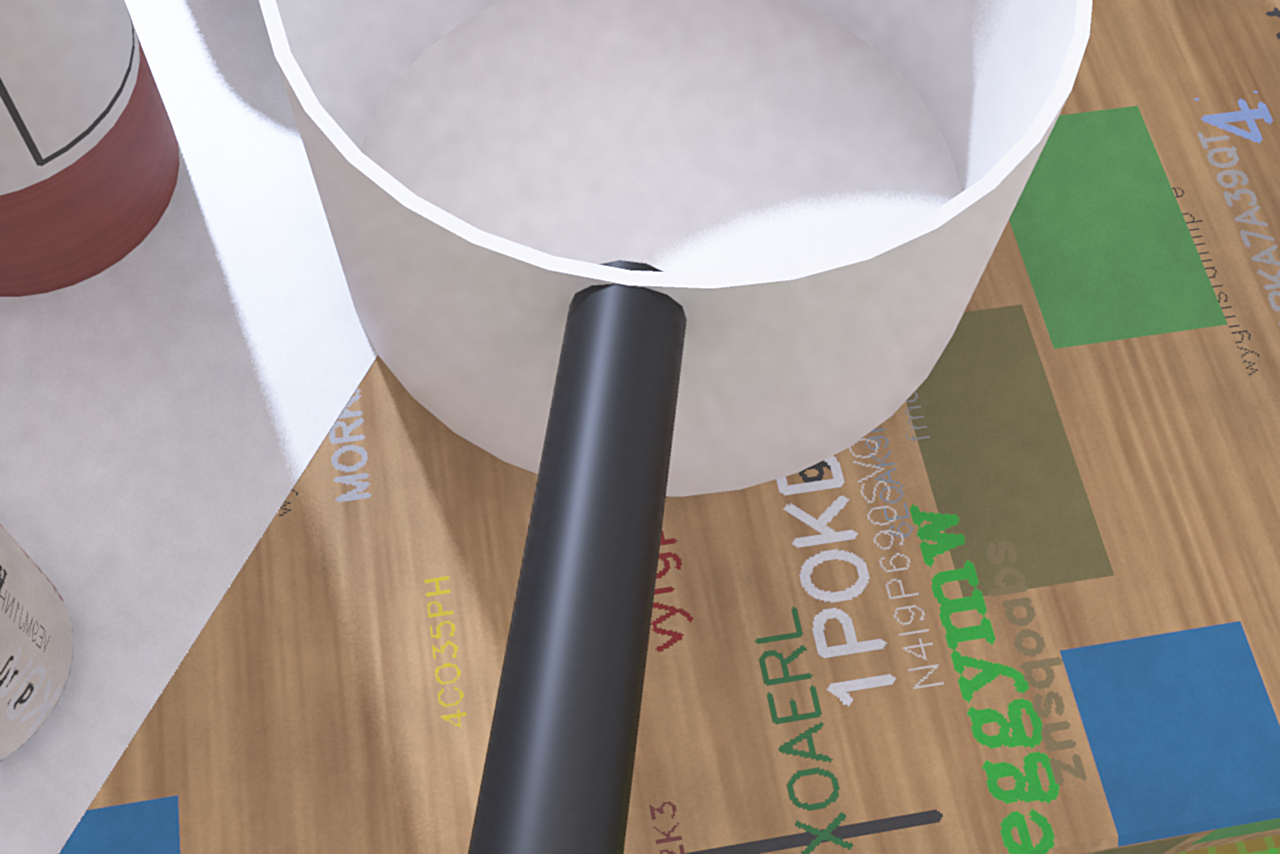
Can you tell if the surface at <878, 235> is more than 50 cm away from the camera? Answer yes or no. no
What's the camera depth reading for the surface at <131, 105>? approximately 35.3 cm
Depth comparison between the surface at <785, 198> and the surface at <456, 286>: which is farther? the surface at <785, 198>
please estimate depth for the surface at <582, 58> approximately 40.7 cm
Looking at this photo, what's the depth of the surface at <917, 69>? approximately 40.0 cm
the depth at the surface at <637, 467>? approximately 24.5 cm
